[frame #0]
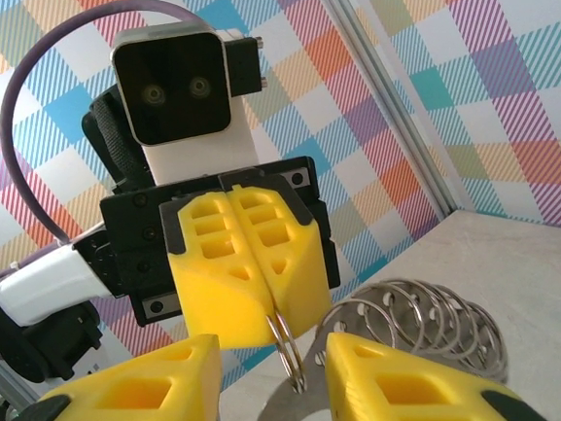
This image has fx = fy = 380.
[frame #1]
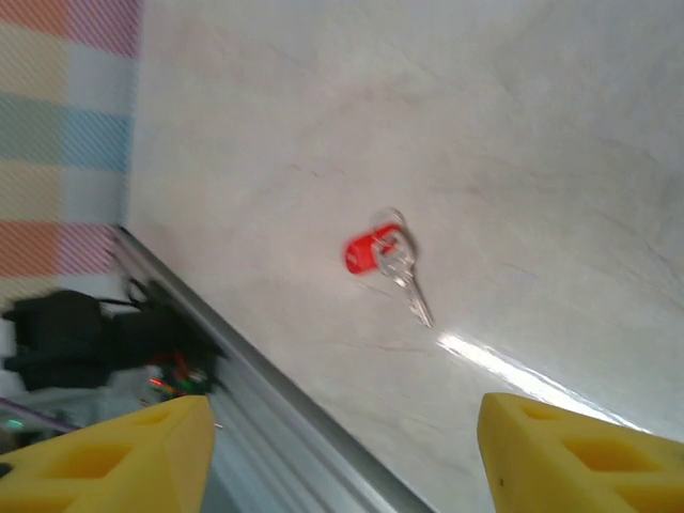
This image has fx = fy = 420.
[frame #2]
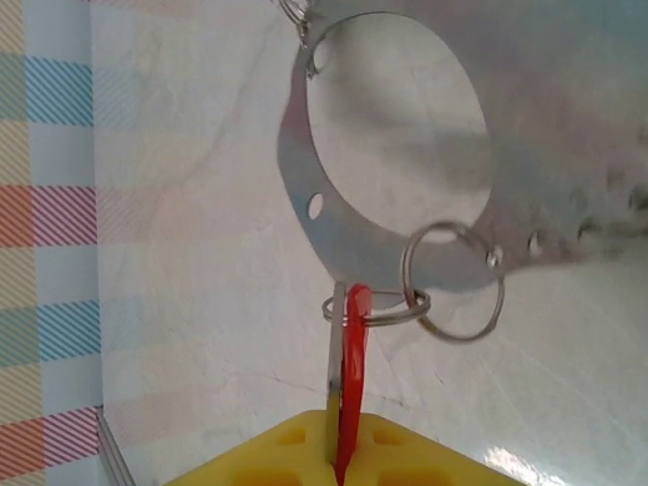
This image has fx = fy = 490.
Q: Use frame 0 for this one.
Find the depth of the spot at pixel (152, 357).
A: About 7.7 centimeters.
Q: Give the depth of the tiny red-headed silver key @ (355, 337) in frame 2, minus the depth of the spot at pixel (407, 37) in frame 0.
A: -67.9 centimeters.
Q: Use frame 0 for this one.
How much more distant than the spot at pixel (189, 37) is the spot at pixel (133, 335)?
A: About 67.9 centimeters.
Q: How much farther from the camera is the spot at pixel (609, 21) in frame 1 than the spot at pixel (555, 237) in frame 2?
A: 2.7 centimeters.
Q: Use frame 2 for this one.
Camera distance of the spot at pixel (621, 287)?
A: About 11.2 centimeters.
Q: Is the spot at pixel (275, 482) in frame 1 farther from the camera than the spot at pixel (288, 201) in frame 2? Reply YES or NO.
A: YES.
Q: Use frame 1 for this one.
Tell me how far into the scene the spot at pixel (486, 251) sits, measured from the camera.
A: About 18.9 centimeters.
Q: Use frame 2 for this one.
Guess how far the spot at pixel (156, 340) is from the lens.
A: About 45.2 centimeters.
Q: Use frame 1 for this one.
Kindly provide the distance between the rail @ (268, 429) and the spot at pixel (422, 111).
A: About 25.4 centimeters.
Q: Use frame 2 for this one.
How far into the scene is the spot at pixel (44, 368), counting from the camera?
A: About 73.0 centimeters.
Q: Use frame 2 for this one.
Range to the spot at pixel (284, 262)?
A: About 24.5 centimeters.
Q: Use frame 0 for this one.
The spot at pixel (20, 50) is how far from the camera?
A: About 69.9 centimeters.
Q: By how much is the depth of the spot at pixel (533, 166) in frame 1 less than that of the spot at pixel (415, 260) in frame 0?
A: 67.2 centimeters.
